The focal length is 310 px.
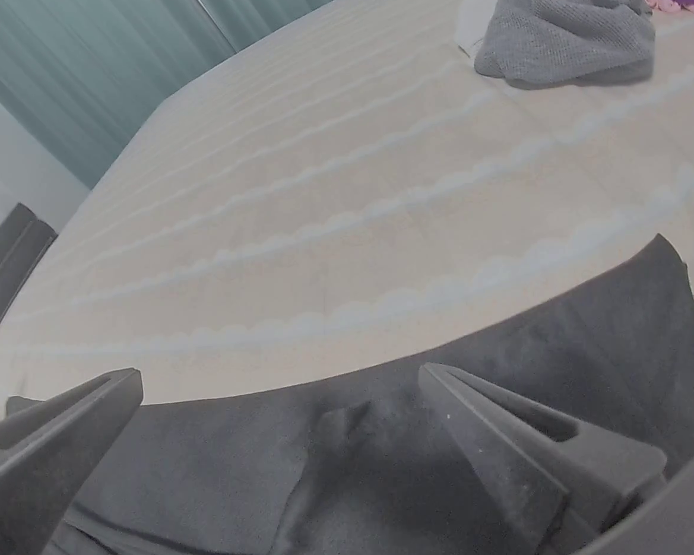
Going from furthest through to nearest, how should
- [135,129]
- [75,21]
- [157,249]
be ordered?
[135,129] → [75,21] → [157,249]

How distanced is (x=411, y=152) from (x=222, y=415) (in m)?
0.233

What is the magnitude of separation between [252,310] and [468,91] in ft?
0.879

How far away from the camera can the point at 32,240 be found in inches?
54.72

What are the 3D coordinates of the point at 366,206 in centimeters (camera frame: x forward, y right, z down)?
(22.8, 1.6, -5.2)

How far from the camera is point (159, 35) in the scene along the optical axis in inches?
38.79

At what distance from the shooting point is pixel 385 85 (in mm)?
313

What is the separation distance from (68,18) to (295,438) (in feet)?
6.596

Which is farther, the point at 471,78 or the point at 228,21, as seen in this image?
the point at 228,21

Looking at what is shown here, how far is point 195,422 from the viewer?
6.71 inches

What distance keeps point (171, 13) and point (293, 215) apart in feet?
4.886

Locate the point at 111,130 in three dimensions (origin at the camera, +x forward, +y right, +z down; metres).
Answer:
(1.406, -1.462, -0.898)

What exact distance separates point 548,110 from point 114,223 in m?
0.590

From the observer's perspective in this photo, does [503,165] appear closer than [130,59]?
Yes

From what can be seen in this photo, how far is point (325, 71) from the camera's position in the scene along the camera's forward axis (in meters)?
0.408

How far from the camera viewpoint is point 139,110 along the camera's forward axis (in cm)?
131.9

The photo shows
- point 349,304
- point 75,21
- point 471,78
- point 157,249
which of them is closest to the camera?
point 349,304

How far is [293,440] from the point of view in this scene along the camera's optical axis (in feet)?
0.482

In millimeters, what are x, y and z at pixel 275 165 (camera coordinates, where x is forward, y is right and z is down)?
(309, -75, -120)

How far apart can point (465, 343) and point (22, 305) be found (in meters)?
0.773

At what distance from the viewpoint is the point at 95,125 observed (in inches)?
53.60

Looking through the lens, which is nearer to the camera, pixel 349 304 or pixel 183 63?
pixel 349 304

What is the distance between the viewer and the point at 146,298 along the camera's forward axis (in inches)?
10.51
